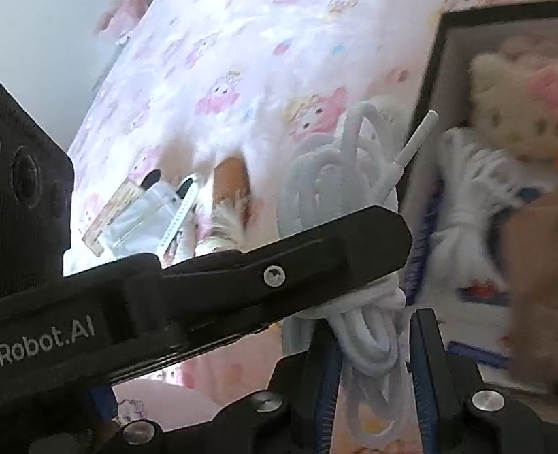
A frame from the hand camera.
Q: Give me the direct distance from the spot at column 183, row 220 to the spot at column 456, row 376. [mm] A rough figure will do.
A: 442 mm.
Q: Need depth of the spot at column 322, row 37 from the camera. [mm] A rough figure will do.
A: 495 mm.
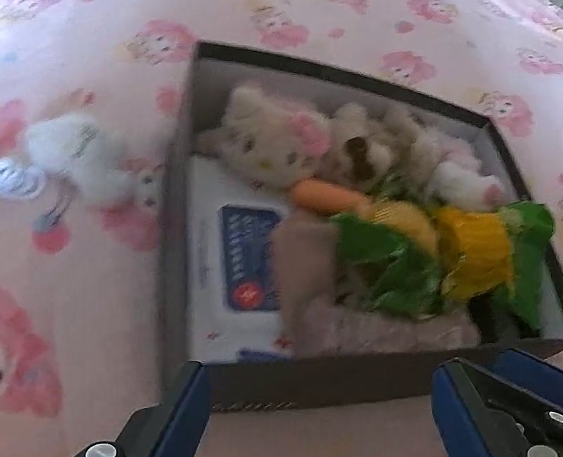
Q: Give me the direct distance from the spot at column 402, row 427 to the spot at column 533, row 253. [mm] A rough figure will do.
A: 177 mm.
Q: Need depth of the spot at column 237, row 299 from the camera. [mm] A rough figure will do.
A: 254 mm.
